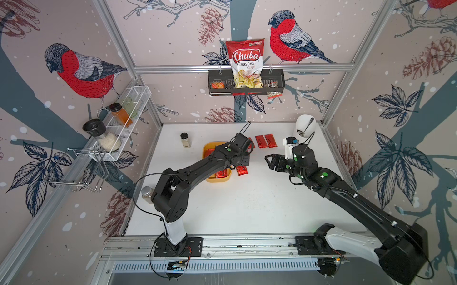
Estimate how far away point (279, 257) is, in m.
0.73
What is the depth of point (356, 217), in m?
0.47
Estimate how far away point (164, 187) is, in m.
0.48
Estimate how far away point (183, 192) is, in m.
0.45
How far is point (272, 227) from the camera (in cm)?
81.4
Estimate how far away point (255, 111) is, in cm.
122.3
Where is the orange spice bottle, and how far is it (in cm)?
(121, 116), 73.1 cm
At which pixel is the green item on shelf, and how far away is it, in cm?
(129, 106), 76.8 cm
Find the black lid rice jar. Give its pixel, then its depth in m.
(110, 143), 0.662 m
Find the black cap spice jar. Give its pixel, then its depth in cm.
(186, 141), 104.2 cm
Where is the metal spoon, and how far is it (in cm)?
(301, 133), 110.0 cm
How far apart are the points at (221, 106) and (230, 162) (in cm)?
64.3
